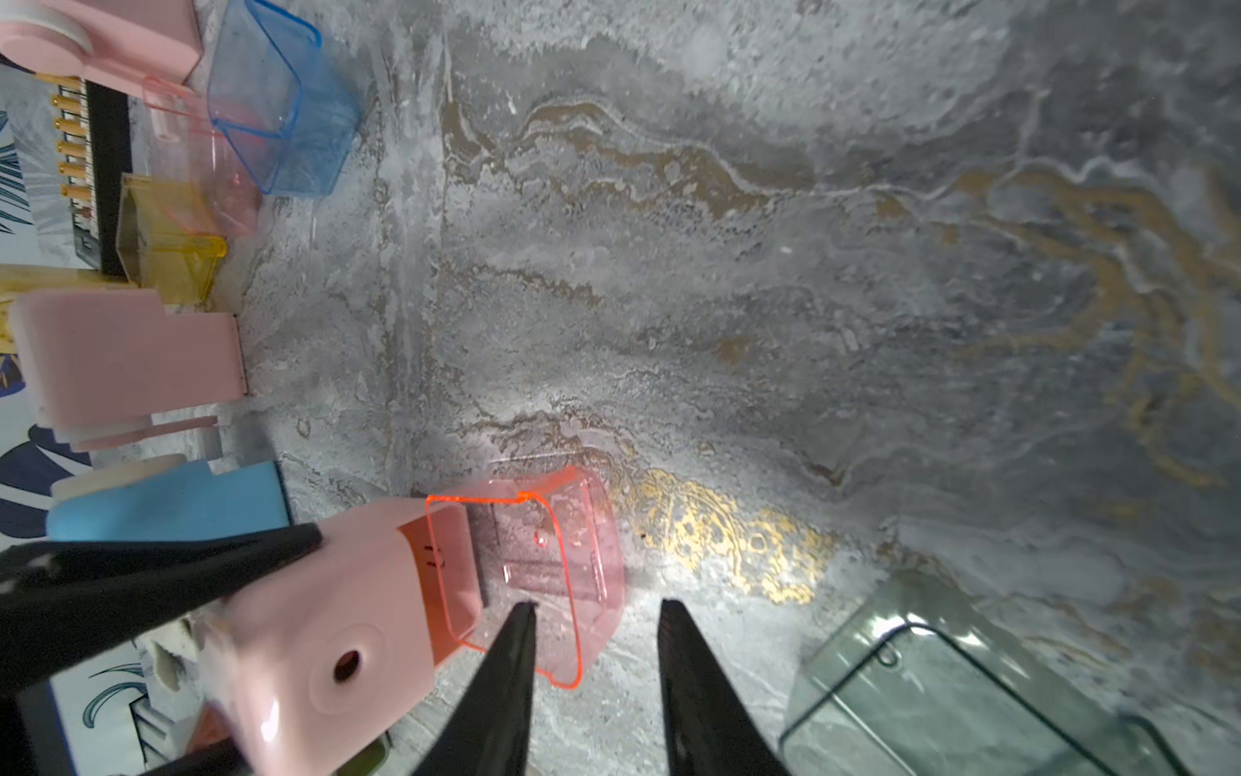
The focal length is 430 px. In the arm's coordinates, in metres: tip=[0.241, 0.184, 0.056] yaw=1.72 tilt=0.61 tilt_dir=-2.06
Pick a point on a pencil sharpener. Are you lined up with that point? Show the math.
Pencil sharpener: at (322, 605)
Going straight down, the gripper lands at: (681, 535)
Error right in the image ~ -0.087 m
Error up in the image ~ -0.015 m
Image right, in the arm's axes = (cos(yaw), sin(yaw)) = (cos(1.72), sin(1.72)) = (-0.149, 0.989)
Image up, in the arm's axes = (-sin(yaw), cos(yaw)) = (-0.989, -0.149)
Move = error right * image right + error up * image up = -0.087 * (-0.149, 0.989) + (-0.015) * (-0.989, -0.149) = (0.028, -0.084) m
New position = tip + move = (0.241, 0.184) + (0.028, -0.084) = (0.269, 0.100) m
Length of the move = sqrt(0.028**2 + (-0.084)**2) = 0.089 m
Lined up (within 0.02 m)? 0.089 >= 0.02, so no
